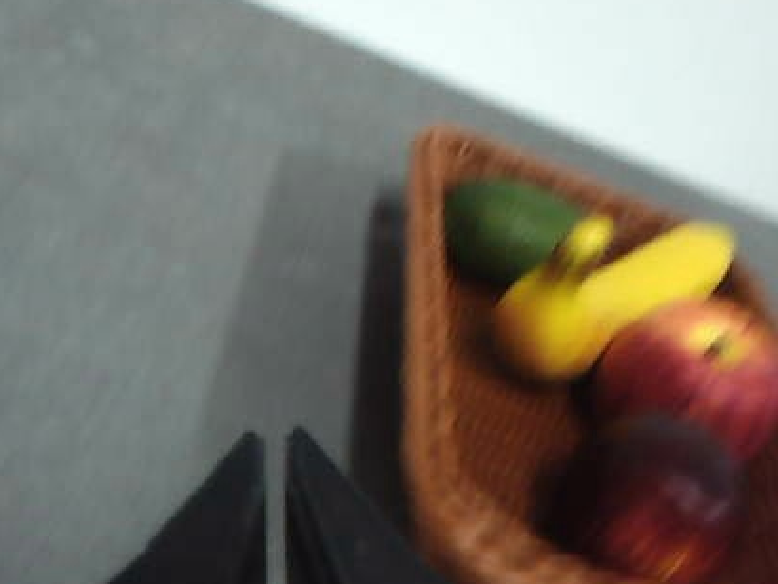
With x increasing to the right across the image, is the x-coordinate of the red apple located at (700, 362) less than that of the green fruit located at (505, 223)?
Answer:
No
If the green fruit located at (505, 223) and the red apple were accidentally swapped, on which side of the green fruit located at (505, 223) would the red apple then be, right or left?
Answer:
Left
Moving your eyes downward from the top of the picture, which do you hit first: the green fruit located at (505, 223) or the red apple?
Answer:
The green fruit
If detections are sorted by top-left-origin y in ascending order, which comes first, the green fruit located at (505, 223) or the red apple?
Answer:
The green fruit
